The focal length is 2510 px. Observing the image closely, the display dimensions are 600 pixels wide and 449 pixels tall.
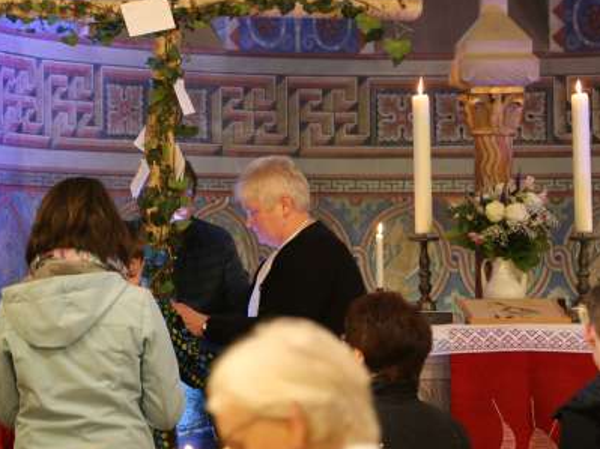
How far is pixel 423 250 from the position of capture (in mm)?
9013

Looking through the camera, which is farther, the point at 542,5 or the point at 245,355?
the point at 542,5

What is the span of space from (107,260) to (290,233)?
4.97 feet

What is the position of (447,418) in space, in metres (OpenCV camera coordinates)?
(0.32, 0.43, 5.53)

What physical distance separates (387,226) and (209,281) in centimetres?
559

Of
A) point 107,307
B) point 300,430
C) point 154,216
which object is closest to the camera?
point 300,430

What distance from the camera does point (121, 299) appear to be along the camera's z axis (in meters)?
5.82

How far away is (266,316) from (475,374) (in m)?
1.46

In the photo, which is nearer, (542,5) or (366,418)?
(366,418)

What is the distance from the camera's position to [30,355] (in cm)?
587

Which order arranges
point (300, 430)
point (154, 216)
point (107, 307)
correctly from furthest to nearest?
point (154, 216)
point (107, 307)
point (300, 430)

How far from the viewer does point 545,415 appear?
834 cm

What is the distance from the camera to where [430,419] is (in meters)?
5.47

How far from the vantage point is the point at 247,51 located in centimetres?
1385

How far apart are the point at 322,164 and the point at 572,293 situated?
1570 millimetres

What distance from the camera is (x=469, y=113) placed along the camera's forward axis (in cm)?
1099

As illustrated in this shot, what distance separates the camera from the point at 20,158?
1234 cm

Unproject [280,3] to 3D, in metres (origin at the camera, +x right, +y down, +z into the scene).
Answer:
(-0.06, -0.73, 8.28)

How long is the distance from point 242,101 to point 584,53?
1940mm

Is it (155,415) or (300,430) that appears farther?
(155,415)

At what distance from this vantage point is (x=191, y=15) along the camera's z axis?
8.35 metres

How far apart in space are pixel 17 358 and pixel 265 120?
8033 mm

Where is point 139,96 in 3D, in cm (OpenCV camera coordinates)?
(-86, -68, 1337)
